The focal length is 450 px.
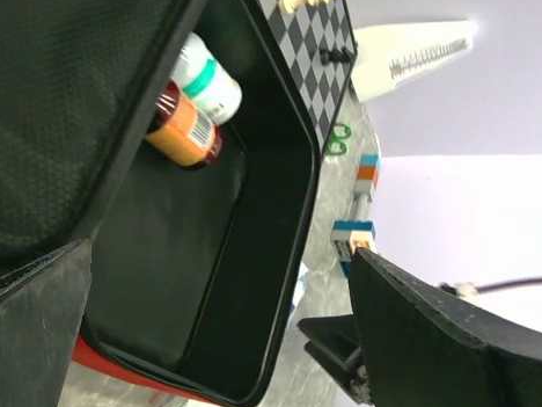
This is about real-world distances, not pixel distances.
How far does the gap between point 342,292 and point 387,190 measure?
30.8cm

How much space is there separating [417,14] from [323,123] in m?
0.28

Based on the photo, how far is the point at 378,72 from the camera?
78.8cm

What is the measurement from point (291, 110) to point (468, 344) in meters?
0.34

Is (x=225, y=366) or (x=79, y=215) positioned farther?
(x=225, y=366)

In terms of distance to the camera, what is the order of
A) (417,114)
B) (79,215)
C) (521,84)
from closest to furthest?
(79,215) → (521,84) → (417,114)

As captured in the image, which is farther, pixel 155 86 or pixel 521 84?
pixel 521 84

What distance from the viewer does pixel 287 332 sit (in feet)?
2.01

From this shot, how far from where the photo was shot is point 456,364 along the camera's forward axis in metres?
0.08

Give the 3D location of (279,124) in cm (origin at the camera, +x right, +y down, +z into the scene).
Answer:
(0.8, -7.3, 42.2)

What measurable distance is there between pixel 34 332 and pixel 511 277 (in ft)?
2.96

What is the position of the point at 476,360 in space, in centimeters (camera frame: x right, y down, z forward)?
(3.2, 2.4, 7.2)

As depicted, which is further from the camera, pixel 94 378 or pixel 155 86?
pixel 94 378

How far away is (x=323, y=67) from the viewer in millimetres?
635

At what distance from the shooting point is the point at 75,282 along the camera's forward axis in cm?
13.1

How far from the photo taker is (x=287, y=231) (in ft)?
1.38

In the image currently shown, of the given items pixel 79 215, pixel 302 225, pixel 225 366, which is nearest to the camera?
pixel 79 215

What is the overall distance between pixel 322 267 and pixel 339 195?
13.9 centimetres

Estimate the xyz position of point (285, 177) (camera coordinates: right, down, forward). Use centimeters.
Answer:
(1.4, -2.5, 45.1)

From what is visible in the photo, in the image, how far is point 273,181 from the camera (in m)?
0.45

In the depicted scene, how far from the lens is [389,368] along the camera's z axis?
0.364ft

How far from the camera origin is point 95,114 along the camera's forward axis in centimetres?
19.2

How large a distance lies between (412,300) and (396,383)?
22mm
